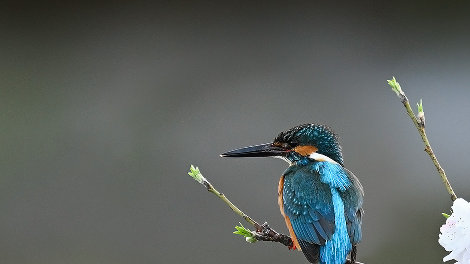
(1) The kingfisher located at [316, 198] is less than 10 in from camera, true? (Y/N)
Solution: N
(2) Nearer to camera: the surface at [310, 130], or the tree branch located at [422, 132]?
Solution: The tree branch located at [422, 132]
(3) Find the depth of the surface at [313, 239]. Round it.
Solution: 63 cm
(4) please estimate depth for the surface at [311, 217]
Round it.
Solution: 65 cm
